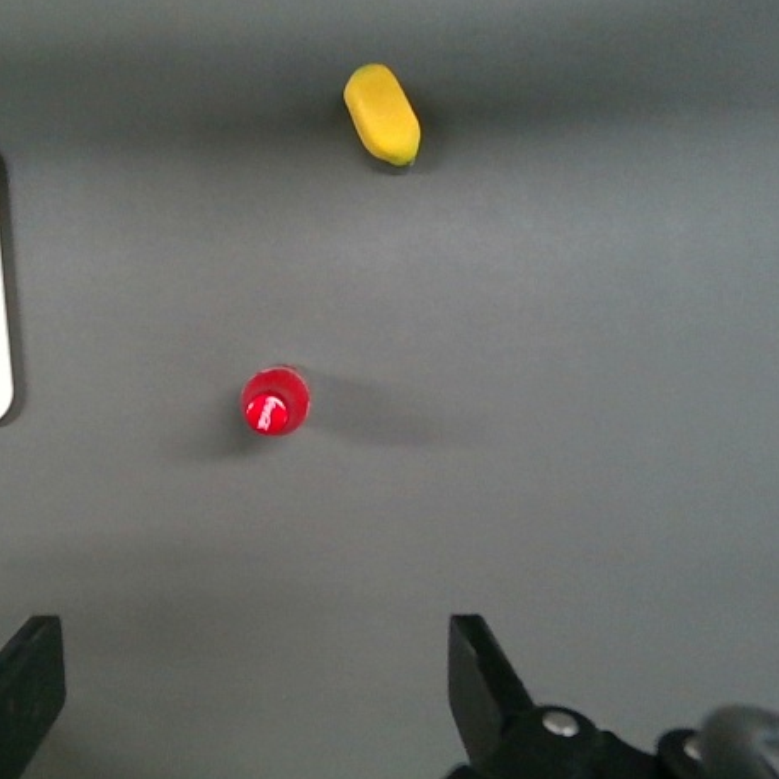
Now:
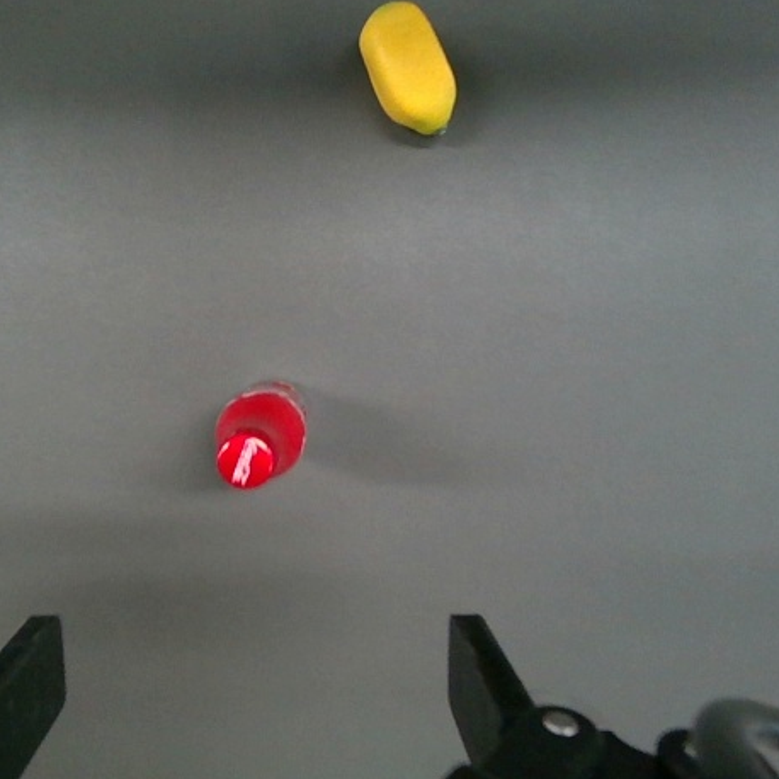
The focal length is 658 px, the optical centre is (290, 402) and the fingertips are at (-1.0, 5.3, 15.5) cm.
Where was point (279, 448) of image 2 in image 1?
[291, 406]
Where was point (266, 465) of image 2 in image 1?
[282, 417]
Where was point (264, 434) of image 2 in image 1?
[280, 395]
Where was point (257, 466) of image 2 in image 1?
[276, 418]
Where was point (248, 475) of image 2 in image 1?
[269, 424]
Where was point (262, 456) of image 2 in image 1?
[279, 411]
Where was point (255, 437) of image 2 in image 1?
[274, 397]
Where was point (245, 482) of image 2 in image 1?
[267, 428]
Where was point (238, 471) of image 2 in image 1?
[262, 421]
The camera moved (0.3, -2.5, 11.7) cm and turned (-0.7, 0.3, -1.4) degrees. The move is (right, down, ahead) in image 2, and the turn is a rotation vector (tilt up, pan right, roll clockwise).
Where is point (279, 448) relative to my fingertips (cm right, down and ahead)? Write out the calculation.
In image 1: (291, 406)
Lens distortion: small
Without the rotation = (291, 406) rotated by (0.7, -0.3, 1.4) degrees = (288, 398)
Shift in y = 398 − 448 = -50 px
Pixels from centre = 398 − 402 = -4 px
Depth = (focal length × move down − pixels from centre × move ahead) ÷ shift = (658 × (-2.5) − (-4) × 11.7) ÷ (-50) = (-1645 − (-46.8)) ÷ (-50) = -1598.2 ÷ (-50) = 32.0 cm
Right of the camera = (x − centre x) × depth ÷ focal length = (279 − 290) × 32.0 ÷ 658 = -0.5 cm
Down from the camera = (y − centre y) × depth ÷ focal length = (448 − 402) × 32.0 ÷ 658 = 2.2 cm
Offset = (right, down, depth) − fingertips = (-0.5, 2.2, 32.0) − (-1.0, 5.3, 15.5) = (0.5, -3.1, 16.5) cm
Between the fingers? no
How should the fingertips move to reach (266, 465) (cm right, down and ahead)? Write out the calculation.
In image 1: (282, 417)
Lens distortion: small
Without the rotation = (282, 417) rotated by (0.7, -0.3, 1.4) degrees = (278, 409)
Shift in y = 409 − 465 = -56 px
Pixels from centre = 409 − 402 = 7 px
Depth = (focal length × move down − pixels from centre × move ahead) ÷ shift = (658 × (-2.5) − 7 × 11.7) ÷ (-56) = (-1645 − 81.9) ÷ (-56) = -1726.9 ÷ (-56) = 30.8 cm
Right of the camera = (x − centre x) × depth ÷ focal length = (266 − 290) × 30.8 ÷ 658 = -1.1 cm
Down from the camera = (y − centre y) × depth ÷ focal length = (465 − 402) × 30.8 ÷ 658 = 2.9 cm
Offset = (right, down, depth) − fingertips = (-1.1, 2.9, 30.8) − (-1.0, 5.3, 15.5) = (-0.1, -2.4, 15.3) cm
Between the fingers? no
